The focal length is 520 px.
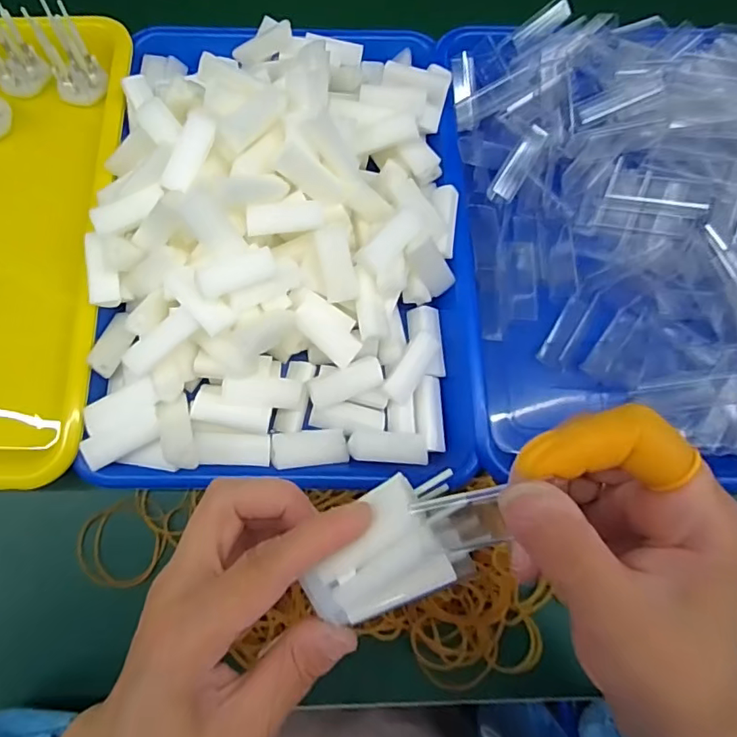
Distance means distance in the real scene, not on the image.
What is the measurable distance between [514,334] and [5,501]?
385mm

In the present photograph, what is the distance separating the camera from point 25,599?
37.9 cm

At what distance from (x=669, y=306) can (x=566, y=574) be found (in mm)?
249

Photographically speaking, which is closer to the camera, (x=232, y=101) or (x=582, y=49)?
(x=232, y=101)

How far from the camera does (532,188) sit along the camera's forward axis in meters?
0.365

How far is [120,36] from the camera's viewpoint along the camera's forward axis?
328mm

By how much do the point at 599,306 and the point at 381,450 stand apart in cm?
17.6

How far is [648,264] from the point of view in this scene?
372mm

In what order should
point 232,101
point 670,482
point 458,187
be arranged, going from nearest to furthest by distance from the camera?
point 670,482 < point 232,101 < point 458,187

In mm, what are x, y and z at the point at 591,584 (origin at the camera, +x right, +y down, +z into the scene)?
(68, 65, 188)

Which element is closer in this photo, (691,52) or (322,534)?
(322,534)

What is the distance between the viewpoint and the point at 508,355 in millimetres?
364

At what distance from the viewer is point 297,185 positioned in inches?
11.89

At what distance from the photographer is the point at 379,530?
0.214m

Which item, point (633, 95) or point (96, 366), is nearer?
point (96, 366)

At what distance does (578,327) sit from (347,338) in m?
0.159

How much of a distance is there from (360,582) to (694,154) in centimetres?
35.9

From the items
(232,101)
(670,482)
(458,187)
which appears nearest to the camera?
(670,482)

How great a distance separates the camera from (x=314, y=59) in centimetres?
29.5

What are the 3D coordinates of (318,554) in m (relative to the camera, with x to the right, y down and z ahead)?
(-0.021, 0.067, 0.205)

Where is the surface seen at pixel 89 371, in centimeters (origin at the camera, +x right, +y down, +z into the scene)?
(-16.8, 0.1, 29.2)

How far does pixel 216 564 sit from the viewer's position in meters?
0.209

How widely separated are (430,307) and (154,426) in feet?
0.622
